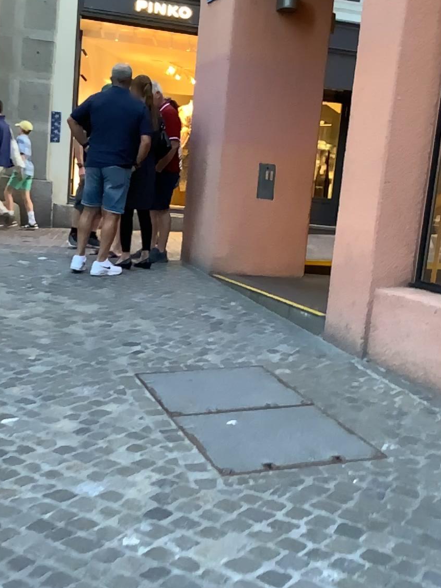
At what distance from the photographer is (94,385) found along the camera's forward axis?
410 cm

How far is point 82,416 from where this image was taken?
3641mm

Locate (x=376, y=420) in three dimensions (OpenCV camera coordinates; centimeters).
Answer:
(72, 58, 374)

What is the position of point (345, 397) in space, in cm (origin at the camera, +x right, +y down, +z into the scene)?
(62, 51, 405)

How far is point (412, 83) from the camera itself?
467 cm

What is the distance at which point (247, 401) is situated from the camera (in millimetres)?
3934

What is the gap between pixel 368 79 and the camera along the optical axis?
470cm

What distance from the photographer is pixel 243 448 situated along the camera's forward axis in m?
3.33

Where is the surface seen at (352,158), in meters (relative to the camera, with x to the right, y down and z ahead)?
(0.77, -0.79, 4.84)

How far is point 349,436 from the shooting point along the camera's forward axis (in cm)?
354

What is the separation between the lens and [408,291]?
4482 mm

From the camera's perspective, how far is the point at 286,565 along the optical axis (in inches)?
94.1
